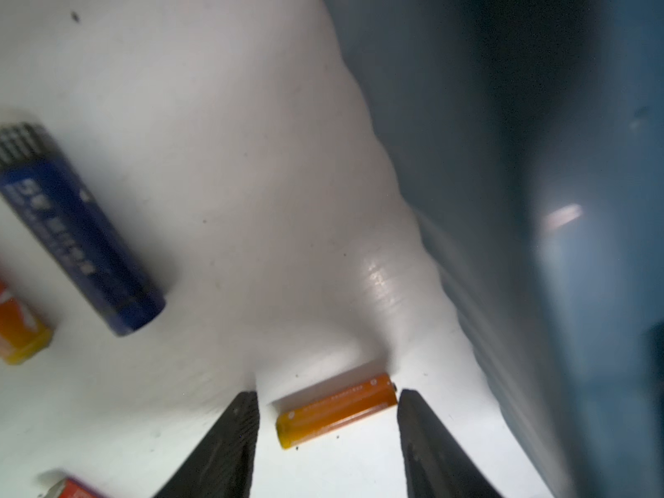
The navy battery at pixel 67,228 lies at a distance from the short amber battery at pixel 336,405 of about nine centimetres.
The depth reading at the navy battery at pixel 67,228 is six centimetres.
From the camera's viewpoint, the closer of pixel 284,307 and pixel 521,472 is pixel 284,307.
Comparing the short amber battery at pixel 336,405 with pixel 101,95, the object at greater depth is the short amber battery at pixel 336,405.
